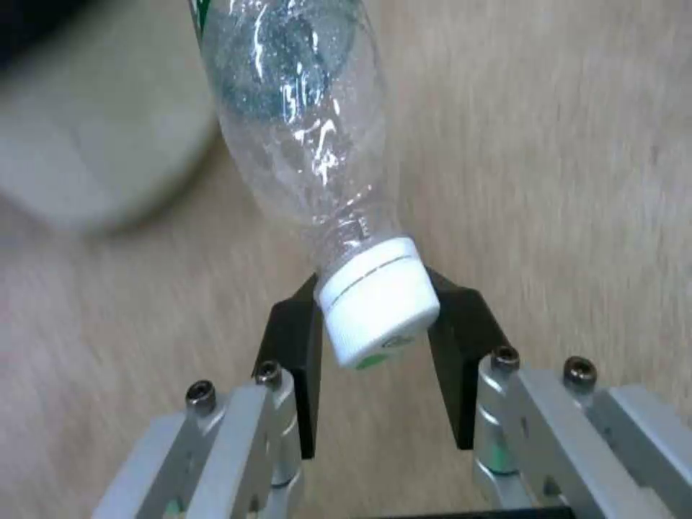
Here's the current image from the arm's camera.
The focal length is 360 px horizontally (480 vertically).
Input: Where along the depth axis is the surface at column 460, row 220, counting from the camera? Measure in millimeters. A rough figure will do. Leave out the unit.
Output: 292
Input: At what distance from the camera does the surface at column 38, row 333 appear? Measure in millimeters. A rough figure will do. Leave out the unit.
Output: 301
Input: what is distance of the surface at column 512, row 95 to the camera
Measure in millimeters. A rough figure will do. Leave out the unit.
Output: 347
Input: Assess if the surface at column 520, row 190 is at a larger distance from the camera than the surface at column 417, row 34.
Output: Nope.
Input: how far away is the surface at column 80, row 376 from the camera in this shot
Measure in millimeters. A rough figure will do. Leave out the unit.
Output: 278
